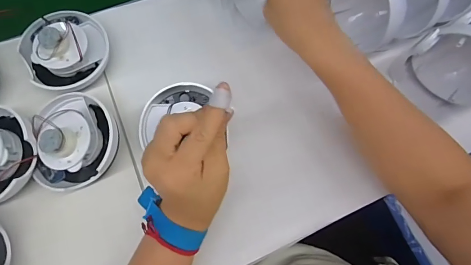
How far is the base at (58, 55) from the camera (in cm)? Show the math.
Endpoints: (18, 50), (109, 50)
Physical size ≈ 11.3 cm
Size in pixels = 109 − 18 = 91 px
Focal length ≈ 330 px
Depth = focal length × physical size ÷ size in pixels = 330 × 11.3 ÷ 91 = 41.0 cm
